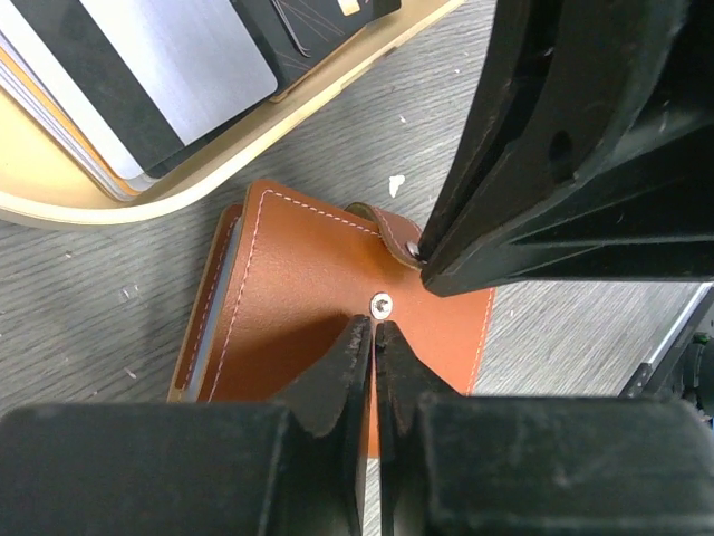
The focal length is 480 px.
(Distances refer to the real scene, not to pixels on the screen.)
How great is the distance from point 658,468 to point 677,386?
1.307 ft

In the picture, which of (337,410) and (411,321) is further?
(411,321)

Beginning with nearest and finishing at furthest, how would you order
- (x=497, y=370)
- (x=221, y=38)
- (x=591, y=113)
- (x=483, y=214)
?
(x=591, y=113) < (x=483, y=214) < (x=221, y=38) < (x=497, y=370)

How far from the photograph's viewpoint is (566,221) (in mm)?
109

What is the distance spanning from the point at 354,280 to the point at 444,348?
47mm

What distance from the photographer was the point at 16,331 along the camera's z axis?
0.391 feet

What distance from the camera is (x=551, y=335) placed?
0.864 ft

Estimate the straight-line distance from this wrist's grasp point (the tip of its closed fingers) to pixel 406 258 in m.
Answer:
0.025

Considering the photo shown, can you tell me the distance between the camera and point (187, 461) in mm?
32

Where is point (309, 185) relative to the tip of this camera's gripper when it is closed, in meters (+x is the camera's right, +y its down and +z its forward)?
(-0.021, -0.047, 0.020)

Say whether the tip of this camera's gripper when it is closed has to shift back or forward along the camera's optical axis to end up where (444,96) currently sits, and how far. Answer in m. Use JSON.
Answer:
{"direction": "forward", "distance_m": 0.062}

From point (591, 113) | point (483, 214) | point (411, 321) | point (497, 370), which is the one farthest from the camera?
point (497, 370)

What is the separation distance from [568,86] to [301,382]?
6.8 centimetres

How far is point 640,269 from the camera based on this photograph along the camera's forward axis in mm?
118

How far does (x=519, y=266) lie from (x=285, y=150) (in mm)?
86

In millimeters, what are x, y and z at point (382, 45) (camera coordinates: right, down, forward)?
(7, -64, 138)

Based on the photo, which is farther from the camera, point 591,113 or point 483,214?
point 483,214

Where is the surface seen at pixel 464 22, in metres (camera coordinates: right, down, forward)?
(0.050, -0.113, 0.220)

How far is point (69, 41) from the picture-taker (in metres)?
0.111

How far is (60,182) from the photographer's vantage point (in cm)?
11.9

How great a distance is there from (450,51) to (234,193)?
0.125 metres

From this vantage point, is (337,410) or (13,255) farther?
(13,255)

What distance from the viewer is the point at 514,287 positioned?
0.797 feet

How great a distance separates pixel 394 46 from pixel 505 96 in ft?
0.168

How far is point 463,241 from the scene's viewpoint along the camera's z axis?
0.119 meters

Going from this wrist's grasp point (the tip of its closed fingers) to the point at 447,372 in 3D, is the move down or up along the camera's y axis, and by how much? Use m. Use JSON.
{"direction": "down", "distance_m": 0.019}

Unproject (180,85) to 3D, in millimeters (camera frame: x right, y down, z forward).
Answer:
(-45, -47, 126)
